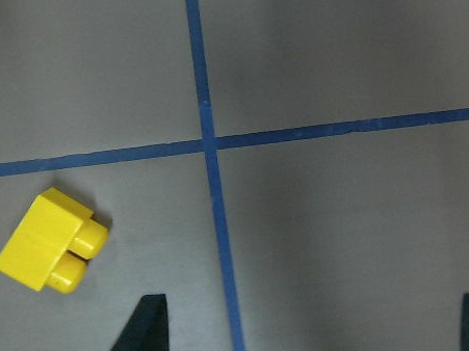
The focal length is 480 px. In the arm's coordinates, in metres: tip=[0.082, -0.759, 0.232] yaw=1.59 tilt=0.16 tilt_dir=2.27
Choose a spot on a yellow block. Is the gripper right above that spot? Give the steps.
Yellow block: pixel (50, 246)
Where the gripper would land: (263, 194)
Error right in the image ~ -0.158 m
Error up in the image ~ -0.028 m
Image right, in the arm's axes = (cos(yaw), sin(yaw)) = (cos(1.59), sin(1.59)) = (-0.019, 1.000)
Image up, in the arm's axes = (-sin(yaw), cos(yaw)) = (-1.000, -0.019)
Move = error right * image right + error up * image up = -0.158 * (-0.019, 1.000) + (-0.028) * (-1.000, -0.019) = (0.031, -0.157) m
Goal = tip + move = (0.082, -0.759) + (0.031, -0.157) = (0.113, -0.916) m
Distance to move = sqrt(0.031**2 + (-0.157)**2) = 0.160 m
Lined up (within 0.02 m)? 0.160 >= 0.02, so no
